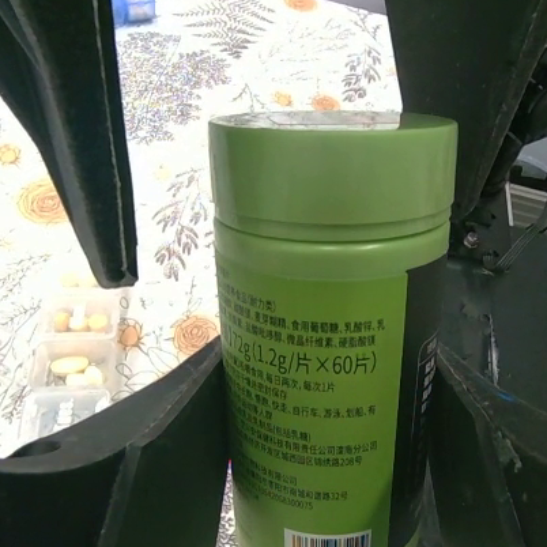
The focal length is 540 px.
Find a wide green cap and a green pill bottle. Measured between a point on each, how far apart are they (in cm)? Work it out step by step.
Wide green cap: pixel (301, 176), depth ≈ 8.6 cm
Green pill bottle: pixel (332, 199), depth ≈ 8.7 cm
Gap across the image ≈ 0.6 cm
Depth gap = 8.7 - 8.6 = 0.1 cm
Distance = √(gap across the image² + depth gap²) = √(0.6² + 0.1²) = 0.6 cm
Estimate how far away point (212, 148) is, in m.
0.097
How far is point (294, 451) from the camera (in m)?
0.107
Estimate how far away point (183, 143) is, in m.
0.412
